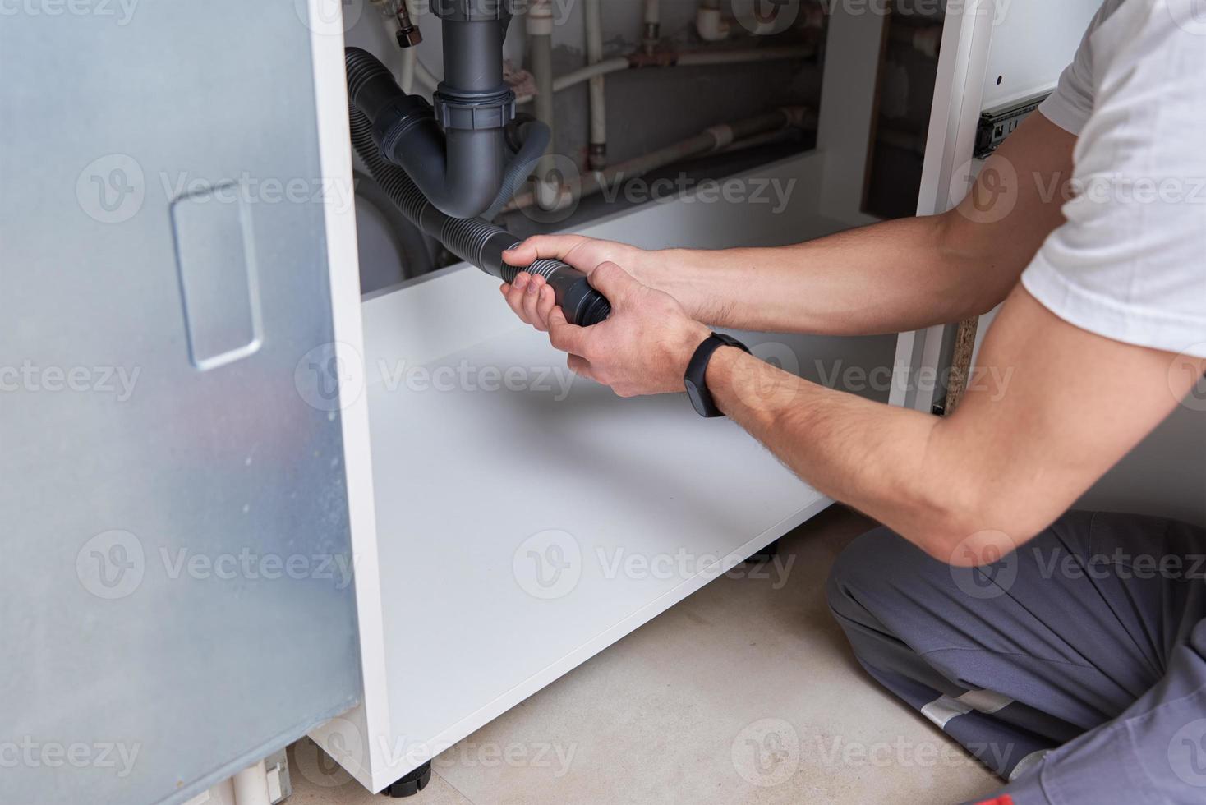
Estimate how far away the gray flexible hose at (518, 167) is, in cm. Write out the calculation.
Opposite edges: (521, 114), (492, 219)
Physical size ~ 11.4 cm
Size in the image = sqrt((521 - 492)**2 + (219 - 114)**2) = 109 px
Focal length ~ 1100 px
Distance from the camera = focal length * physical size / size in the image = 1100 * 11.4 / 109 = 115.0 cm
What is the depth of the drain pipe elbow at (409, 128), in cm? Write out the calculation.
Opposite edges: (449, 0), (449, 216)
Physical size ~ 20.8 cm
Size in the image = 216 - 0 = 216 px
Distance from the camera = focal length * physical size / size in the image = 1100 * 20.8 / 216 = 105.9 cm
